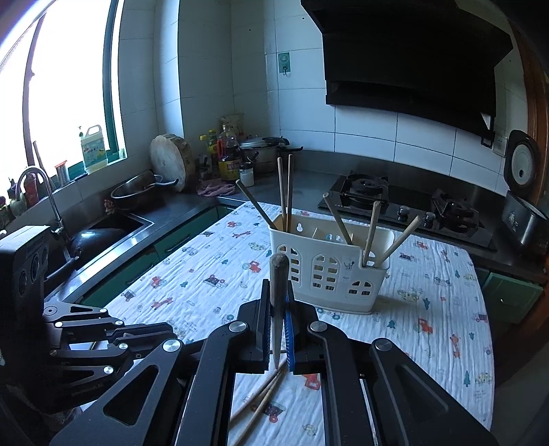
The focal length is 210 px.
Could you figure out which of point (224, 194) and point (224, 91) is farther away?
I'd go with point (224, 91).

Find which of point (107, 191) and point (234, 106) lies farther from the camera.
Point (234, 106) is further.

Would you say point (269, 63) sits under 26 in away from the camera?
no

